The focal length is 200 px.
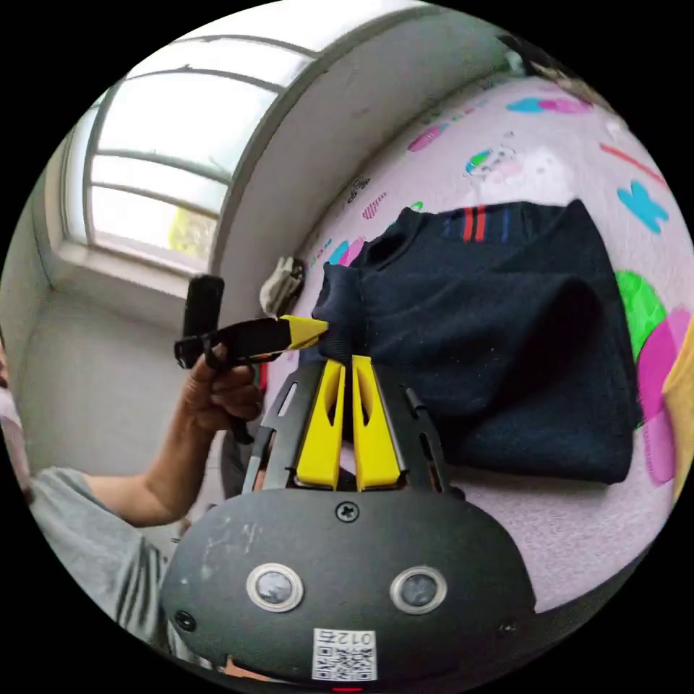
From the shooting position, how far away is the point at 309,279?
0.785 metres

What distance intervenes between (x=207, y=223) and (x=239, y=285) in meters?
0.526

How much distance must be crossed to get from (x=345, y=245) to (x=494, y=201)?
1.529 feet

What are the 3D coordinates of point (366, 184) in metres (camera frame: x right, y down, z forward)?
(0.067, -0.645, 0.625)

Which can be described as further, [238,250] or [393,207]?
[238,250]

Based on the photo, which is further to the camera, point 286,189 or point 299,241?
point 299,241

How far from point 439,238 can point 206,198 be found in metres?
1.447

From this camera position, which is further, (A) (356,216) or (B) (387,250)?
(A) (356,216)

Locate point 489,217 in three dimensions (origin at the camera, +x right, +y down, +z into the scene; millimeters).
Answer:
(197, -189, 208)

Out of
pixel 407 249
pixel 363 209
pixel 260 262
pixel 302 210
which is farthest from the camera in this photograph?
pixel 260 262

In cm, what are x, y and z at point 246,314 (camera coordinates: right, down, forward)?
(-91.8, -33.1, 164.9)

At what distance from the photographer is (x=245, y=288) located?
1393 mm

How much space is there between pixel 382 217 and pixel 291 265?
479 millimetres

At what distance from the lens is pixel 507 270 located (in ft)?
0.568

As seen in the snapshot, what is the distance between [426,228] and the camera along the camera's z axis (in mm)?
309

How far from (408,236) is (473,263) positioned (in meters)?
0.164

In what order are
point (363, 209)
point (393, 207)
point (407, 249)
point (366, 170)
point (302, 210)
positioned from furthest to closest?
point (302, 210) → point (366, 170) → point (363, 209) → point (393, 207) → point (407, 249)

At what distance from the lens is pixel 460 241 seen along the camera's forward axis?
9.78 inches

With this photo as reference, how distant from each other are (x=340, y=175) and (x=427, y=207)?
0.741 m

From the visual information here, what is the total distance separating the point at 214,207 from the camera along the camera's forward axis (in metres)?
0.939

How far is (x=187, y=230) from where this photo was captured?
3.377 feet

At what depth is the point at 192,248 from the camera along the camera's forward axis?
116.5 centimetres

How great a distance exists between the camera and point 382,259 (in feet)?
1.275
